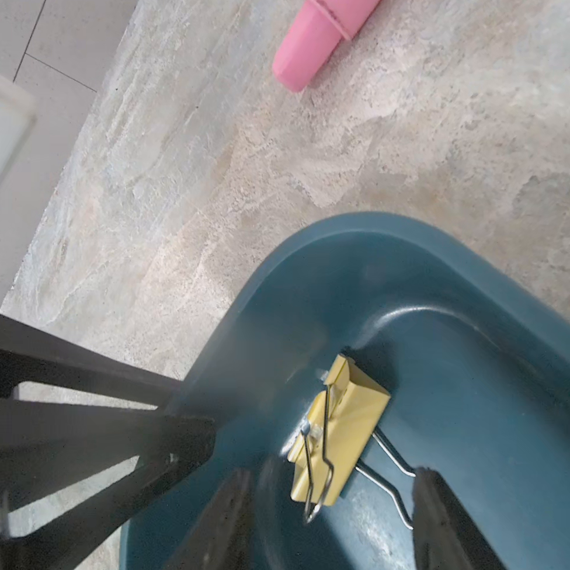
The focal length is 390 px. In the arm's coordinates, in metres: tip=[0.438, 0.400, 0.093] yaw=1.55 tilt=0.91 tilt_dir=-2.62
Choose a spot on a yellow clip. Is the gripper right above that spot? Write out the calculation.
Yellow clip: pixel (358, 396)
Where the gripper would land: (430, 451)
Error right in the image ≈ -0.020 m
Error up in the image ≈ 0.018 m
Image right, in the arm's axes = (cos(yaw), sin(yaw)) = (cos(1.55), sin(1.55)) = (0.021, 1.000)
Image up, in the arm's axes = (-sin(yaw), cos(yaw)) = (-1.000, 0.021)
Move = error right × image right + error up × image up = -0.020 × (0.021, 1.000) + 0.018 × (-1.000, 0.021) = (-0.018, -0.020) m
Goal = tip + move = (0.438, 0.400) + (-0.018, -0.020) = (0.420, 0.380) m
Distance to move = √((-0.018)² + (-0.020)²) = 0.027 m
Lined up (within 0.02 m)? 0.027 ≥ 0.02, so no
